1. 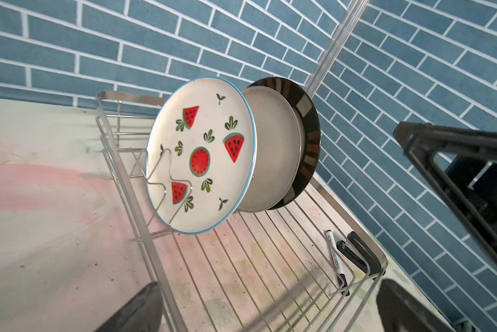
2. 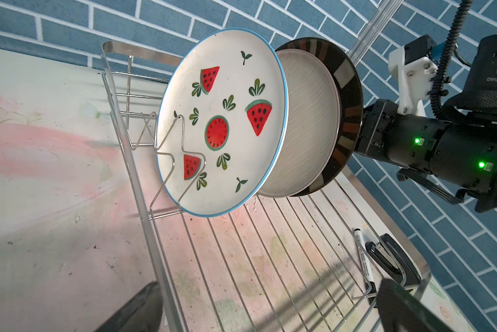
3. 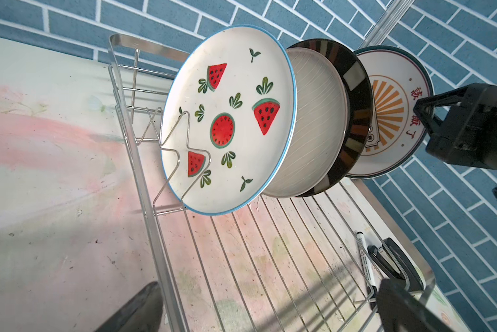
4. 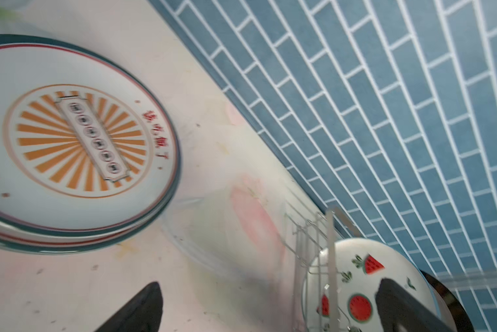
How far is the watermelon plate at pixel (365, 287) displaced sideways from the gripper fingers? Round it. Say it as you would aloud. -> Seventeen centimetres to the right
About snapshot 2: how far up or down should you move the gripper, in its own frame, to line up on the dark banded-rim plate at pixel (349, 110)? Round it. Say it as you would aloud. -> Two centimetres up
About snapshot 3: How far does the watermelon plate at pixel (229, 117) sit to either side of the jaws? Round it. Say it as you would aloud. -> Five centimetres to the left
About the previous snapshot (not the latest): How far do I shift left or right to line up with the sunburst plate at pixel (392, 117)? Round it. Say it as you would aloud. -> Seventeen centimetres to the right
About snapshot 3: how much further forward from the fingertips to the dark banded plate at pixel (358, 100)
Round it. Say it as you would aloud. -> Twenty-one centimetres
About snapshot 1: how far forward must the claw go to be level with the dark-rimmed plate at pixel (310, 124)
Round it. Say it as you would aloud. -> Twenty-seven centimetres
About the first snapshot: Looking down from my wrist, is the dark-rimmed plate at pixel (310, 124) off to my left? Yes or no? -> No
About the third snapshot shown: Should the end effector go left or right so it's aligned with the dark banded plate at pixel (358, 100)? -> Right
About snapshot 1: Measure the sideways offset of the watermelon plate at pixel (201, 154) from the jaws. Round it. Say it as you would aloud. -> Nine centimetres to the left
